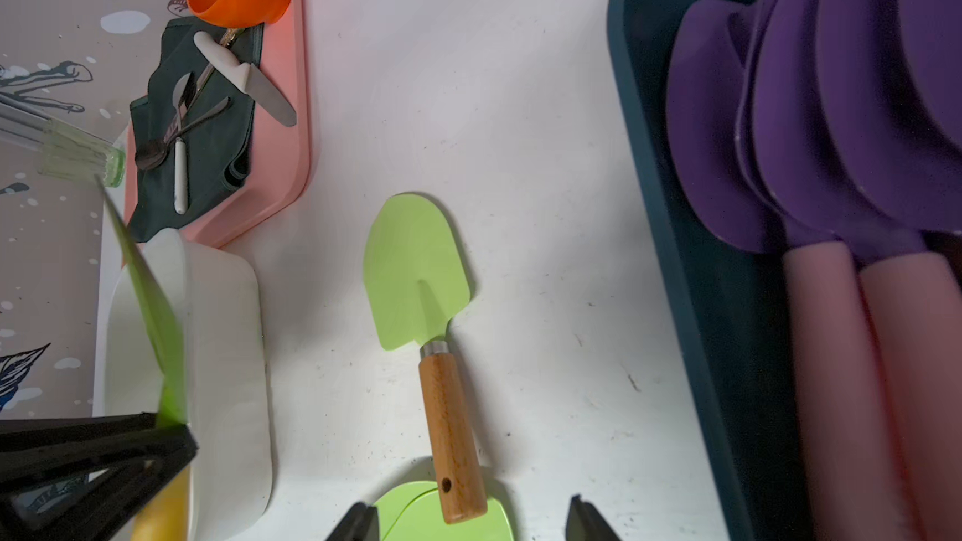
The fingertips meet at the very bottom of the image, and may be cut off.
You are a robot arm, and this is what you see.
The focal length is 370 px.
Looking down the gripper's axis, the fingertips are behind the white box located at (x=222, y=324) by 189mm.
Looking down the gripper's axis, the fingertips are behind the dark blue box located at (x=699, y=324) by 32mm.
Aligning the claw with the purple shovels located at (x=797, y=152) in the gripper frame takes 106mm to the right and 76mm up.
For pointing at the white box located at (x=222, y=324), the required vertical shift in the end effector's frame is down.
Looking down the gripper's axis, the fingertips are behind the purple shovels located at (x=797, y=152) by 67mm.
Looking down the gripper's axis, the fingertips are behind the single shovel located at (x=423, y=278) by 159mm.
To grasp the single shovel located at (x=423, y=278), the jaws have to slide left.
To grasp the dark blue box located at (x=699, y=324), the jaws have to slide right.
